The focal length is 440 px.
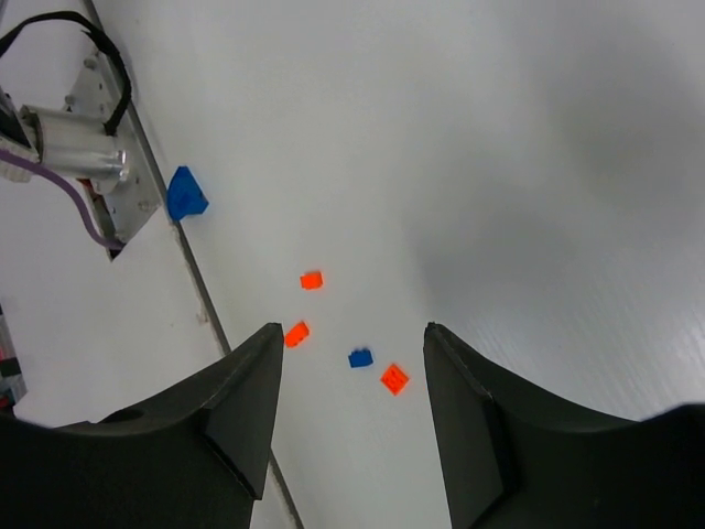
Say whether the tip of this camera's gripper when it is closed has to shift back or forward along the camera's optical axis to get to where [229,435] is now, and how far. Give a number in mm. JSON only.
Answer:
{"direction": "back", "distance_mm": 64}

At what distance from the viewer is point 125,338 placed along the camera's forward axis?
507 millimetres

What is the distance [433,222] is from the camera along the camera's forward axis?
0.278 meters

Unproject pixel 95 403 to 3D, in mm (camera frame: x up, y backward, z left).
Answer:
(-179, -572, 354)

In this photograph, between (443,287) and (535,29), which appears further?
(443,287)

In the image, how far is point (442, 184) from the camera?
272 millimetres

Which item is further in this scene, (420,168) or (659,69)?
(420,168)

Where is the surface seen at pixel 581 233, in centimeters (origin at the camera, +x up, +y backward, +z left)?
(2.0, -23.1, -11.8)

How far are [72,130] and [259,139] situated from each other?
0.209m

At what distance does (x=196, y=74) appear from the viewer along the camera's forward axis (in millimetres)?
391

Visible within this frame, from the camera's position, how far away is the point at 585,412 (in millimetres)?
74

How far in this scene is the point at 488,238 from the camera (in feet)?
0.851

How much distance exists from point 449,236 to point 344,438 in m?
0.182

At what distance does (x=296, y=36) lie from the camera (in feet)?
1.058

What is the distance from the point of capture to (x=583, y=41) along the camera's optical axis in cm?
22.0

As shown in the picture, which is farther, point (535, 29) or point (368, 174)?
point (368, 174)

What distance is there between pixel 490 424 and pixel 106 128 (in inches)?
19.55

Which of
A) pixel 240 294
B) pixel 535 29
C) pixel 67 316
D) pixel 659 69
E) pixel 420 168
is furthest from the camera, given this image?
pixel 67 316

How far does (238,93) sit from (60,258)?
0.401m

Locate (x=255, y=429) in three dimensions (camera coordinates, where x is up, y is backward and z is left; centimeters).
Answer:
(-3.9, -10.5, 2.6)

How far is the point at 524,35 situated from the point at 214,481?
257 mm

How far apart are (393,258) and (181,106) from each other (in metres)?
0.266

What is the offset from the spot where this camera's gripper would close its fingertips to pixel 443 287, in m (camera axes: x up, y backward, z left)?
(0.010, -0.130, -0.056)

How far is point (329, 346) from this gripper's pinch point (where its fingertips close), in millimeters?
194

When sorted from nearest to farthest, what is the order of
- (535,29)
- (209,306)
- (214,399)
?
1. (214,399)
2. (535,29)
3. (209,306)

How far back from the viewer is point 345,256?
32.0cm

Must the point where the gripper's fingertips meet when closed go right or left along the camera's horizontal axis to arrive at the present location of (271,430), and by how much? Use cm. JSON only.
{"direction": "left", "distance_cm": 2.3}
